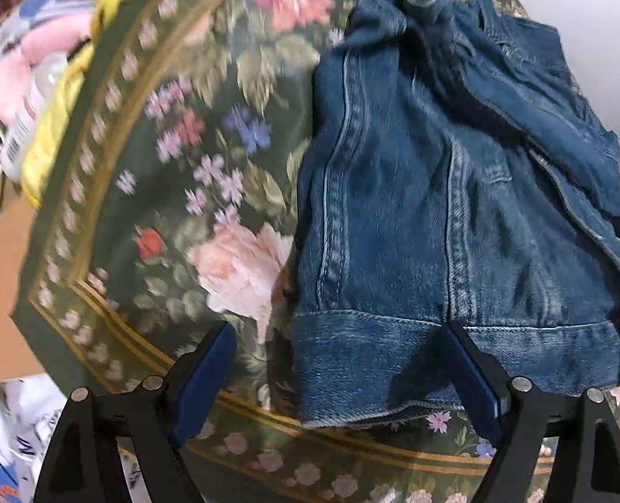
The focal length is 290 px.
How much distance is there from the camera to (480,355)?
8.0cm

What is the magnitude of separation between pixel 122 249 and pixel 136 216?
0.71 inches

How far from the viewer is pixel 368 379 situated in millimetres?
98

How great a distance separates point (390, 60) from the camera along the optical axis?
14.4 cm

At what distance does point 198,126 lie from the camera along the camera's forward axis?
121 mm

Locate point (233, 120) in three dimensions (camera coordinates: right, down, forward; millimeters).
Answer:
(-37, -61, 124)

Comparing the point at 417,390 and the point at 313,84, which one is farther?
the point at 313,84

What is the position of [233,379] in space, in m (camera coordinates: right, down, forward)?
(-0.036, 0.059, 0.120)

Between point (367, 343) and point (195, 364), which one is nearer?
point (195, 364)

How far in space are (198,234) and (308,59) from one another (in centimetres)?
10.6

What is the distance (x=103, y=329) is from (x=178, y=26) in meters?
0.16

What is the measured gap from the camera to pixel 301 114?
131 mm

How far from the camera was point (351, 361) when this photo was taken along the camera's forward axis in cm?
10.0

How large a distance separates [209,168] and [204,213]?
2.3 cm

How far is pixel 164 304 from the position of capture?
0.413 ft

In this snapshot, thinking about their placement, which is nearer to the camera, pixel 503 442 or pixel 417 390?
pixel 503 442

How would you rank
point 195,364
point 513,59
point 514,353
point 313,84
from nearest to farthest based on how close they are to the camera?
point 195,364, point 514,353, point 313,84, point 513,59

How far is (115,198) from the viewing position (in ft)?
0.40

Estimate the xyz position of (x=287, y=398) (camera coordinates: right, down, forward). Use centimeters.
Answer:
(-1.2, 6.7, 12.1)

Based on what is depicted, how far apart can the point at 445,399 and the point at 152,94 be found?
0.19 metres

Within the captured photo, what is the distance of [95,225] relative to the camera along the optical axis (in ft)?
0.39

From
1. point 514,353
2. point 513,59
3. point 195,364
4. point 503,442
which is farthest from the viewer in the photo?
point 513,59

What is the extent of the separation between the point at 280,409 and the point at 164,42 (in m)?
0.19
